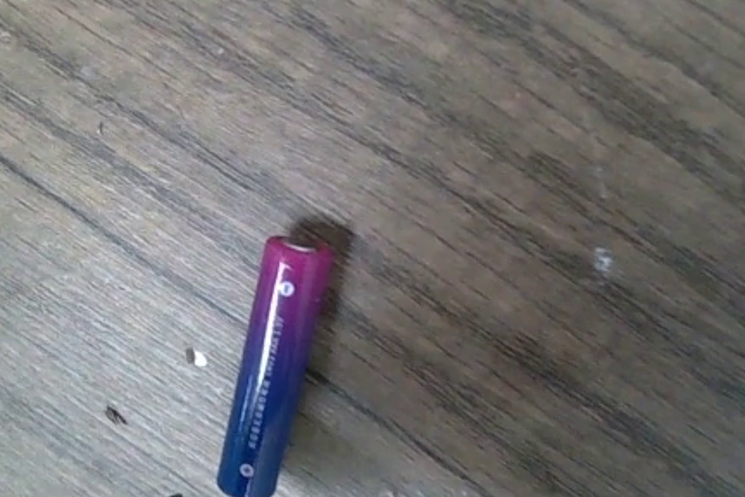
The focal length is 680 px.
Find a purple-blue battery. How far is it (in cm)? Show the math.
Pixel: (295, 270)
Edge pixels: (242, 362), (304, 378)
Size in pixels = sqrt((304 - 242)^2 + (378 - 362)^2) = 64 px
Real size: about 1.0 cm
Depth = focal length * real size / size in pixels = 680 * 1.0 / 64 = 10.6 cm
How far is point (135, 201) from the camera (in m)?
0.112
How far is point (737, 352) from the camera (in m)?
0.097
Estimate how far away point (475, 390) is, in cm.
10.7
